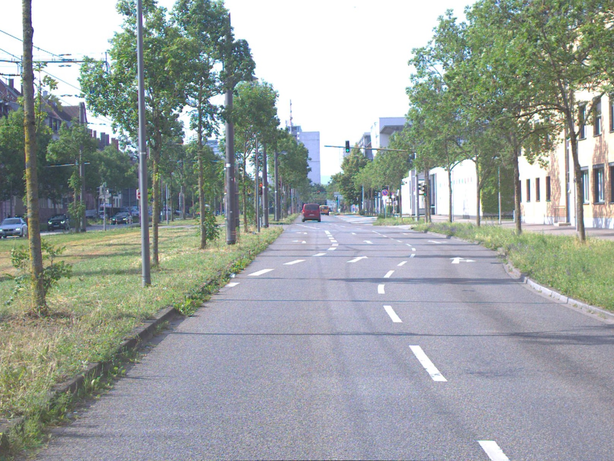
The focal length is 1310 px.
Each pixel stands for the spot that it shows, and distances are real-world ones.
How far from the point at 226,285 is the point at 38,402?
16534mm

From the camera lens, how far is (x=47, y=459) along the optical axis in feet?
26.3

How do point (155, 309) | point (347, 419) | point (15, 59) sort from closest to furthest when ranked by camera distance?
point (347, 419) → point (155, 309) → point (15, 59)

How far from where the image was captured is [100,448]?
8441 millimetres

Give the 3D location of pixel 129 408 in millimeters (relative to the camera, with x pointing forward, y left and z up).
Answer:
(10229, 1382, -1368)

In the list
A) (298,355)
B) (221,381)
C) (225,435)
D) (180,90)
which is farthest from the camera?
(180,90)

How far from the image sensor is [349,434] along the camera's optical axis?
9101 millimetres

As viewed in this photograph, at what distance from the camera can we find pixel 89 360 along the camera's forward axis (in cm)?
1145

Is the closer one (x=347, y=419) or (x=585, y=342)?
(x=347, y=419)

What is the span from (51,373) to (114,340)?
2.32 meters

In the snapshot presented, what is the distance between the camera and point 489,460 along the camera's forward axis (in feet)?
26.9

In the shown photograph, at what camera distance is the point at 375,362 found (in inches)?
524

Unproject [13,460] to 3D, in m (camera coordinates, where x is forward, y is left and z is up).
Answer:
(7.75, 1.73, -1.34)

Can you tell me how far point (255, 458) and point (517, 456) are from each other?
1.66 meters

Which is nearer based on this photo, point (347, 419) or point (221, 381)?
point (347, 419)

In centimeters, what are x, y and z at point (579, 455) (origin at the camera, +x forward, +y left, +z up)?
(840, -174, -143)

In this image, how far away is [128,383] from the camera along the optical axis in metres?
11.5

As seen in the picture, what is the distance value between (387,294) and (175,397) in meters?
12.8

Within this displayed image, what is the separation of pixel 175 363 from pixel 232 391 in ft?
6.45

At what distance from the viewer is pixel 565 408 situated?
34.2 ft

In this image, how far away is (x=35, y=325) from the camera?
1531 cm

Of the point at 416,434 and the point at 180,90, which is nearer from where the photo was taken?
the point at 416,434

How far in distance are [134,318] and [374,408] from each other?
244 inches
